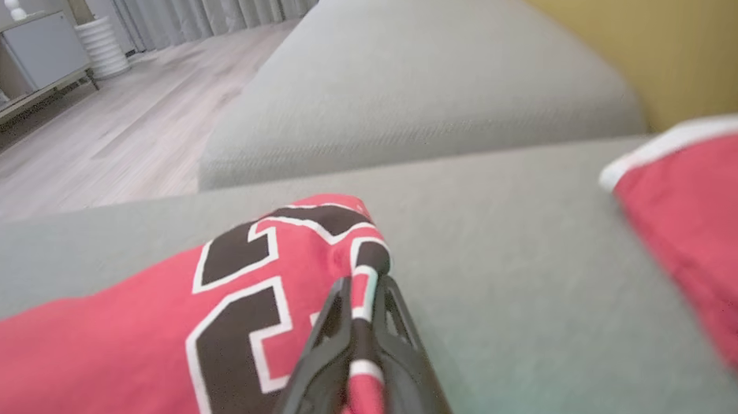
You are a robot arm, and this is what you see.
1. Give the depth of point [716, 338] relative to the camera.
Approximately 0.14 m.
2. Camera-to-point [35, 192] range?
It's about 1.42 m away.
3. Give me the depth of point [220, 57].
2.62 m.
4. how far is it point [15, 87] to point [57, 177]
It's about 1.08 m.
5. Looking at this photo, what's the depth of point [215, 74]?
That's 2.30 m.
